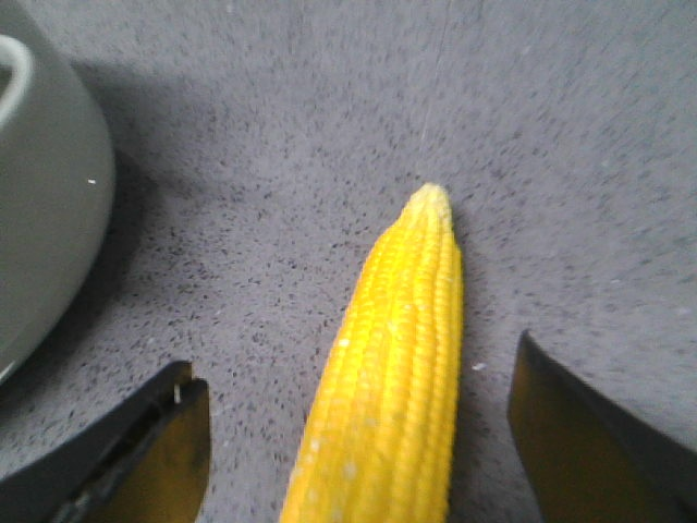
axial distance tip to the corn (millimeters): 54
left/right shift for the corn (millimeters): right 10
